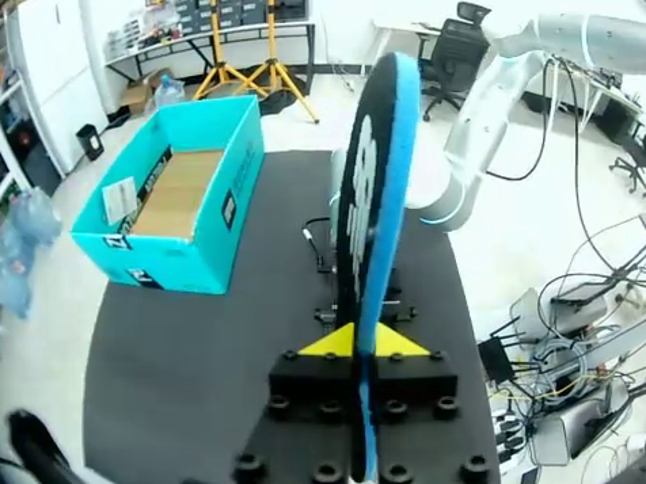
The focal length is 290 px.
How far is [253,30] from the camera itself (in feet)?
8.114

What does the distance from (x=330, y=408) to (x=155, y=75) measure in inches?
154.18

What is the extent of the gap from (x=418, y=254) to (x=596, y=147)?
4.061 meters

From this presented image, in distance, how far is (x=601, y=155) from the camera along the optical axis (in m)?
2.219

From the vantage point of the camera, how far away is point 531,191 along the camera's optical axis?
1738 millimetres

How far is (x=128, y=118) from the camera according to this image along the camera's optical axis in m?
2.637

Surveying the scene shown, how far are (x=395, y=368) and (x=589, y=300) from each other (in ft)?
3.935

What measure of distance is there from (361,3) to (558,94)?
296.6 centimetres

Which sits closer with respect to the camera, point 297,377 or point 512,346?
point 297,377

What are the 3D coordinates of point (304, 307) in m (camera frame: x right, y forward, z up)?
(-0.031, 0.457, -0.105)

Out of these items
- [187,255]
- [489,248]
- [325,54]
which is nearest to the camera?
[187,255]

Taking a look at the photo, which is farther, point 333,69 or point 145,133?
point 333,69

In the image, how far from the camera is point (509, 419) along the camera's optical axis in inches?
29.65

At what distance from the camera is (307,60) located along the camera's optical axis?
9.031 ft

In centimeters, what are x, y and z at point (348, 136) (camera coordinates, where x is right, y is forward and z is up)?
(18.9, 217.2, 84.4)

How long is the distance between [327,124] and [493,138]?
2035mm

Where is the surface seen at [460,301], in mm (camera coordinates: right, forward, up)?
(236, 448, -107)

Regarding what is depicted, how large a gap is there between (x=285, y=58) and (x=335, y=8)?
32.40 inches

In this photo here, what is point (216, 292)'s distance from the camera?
46.2 cm

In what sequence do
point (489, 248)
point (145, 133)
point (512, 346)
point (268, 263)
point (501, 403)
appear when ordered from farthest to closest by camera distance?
point (489, 248) > point (512, 346) > point (501, 403) > point (145, 133) > point (268, 263)

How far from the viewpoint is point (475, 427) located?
0.318 metres

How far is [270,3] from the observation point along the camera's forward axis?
1658 mm

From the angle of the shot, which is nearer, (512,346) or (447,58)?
(512,346)
